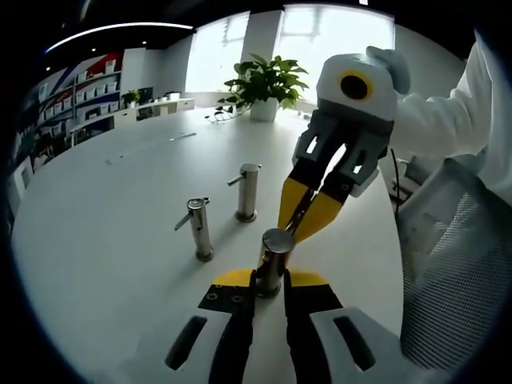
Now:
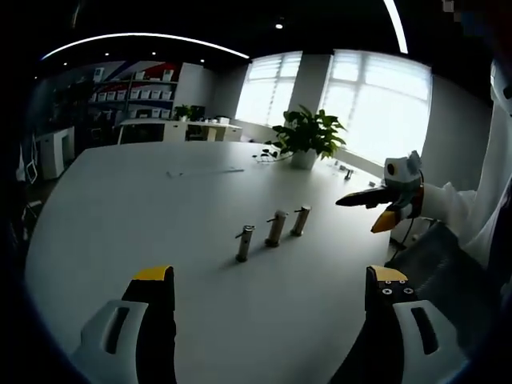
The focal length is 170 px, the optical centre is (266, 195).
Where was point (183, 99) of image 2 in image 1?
[129, 85]
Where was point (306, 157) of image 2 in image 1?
[266, 107]
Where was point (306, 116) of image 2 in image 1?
[260, 64]
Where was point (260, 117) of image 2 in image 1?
[211, 84]
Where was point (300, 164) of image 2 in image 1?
[260, 117]
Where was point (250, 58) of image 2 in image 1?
[193, 28]
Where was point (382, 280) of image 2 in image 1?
on the gripper
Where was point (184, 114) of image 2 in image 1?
[132, 99]
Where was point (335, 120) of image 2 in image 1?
[294, 64]
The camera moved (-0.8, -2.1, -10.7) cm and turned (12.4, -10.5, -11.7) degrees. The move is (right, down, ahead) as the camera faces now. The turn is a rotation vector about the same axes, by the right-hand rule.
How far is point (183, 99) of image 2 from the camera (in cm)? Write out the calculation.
Match in image 1: (129, 85)
Lens distortion: too large to triangulate
Estimated depth ≈ 419.2 cm
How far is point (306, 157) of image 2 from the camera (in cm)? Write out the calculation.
Match in image 1: (266, 107)
Lens distortion: too large to triangulate
Estimated depth ≈ 88.4 cm
